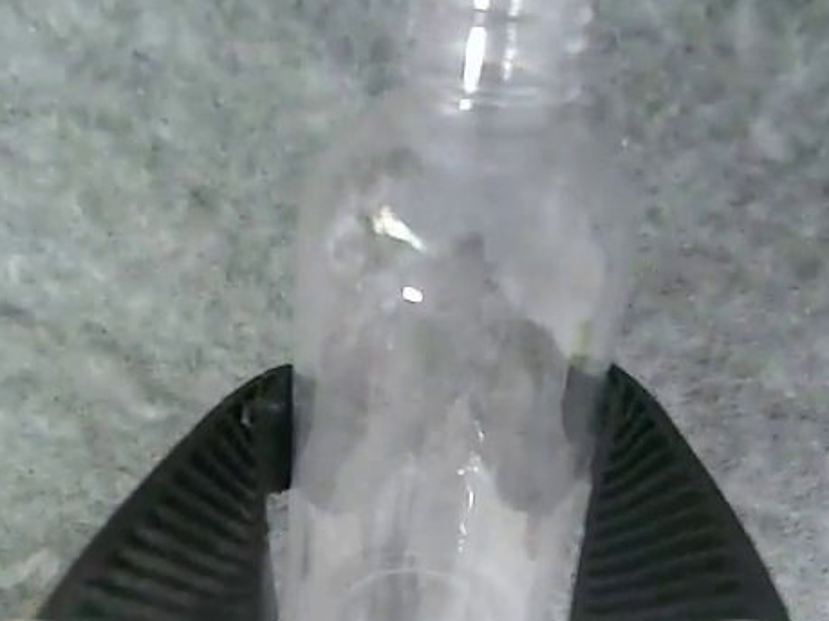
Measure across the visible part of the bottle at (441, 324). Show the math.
Physical size ≈ 5.4 cm
Edges: (296, 319), (616, 332)
Size in pixels = sqrt((616 - 296)^2 + (332 - 319)^2) = 320 px
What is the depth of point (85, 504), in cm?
16.5
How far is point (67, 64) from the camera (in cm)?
12.8
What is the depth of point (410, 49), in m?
0.119
